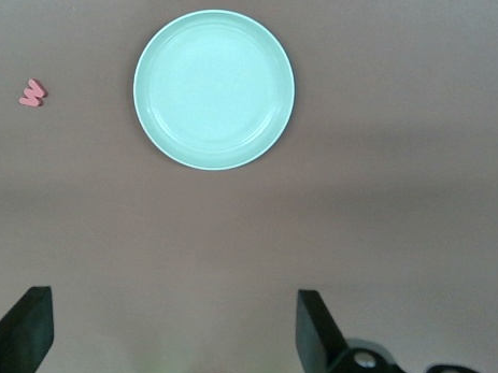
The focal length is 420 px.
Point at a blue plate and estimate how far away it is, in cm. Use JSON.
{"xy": [214, 81], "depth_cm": 53.1}
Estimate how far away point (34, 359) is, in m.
0.135
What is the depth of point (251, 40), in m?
0.512
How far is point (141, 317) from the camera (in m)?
0.634
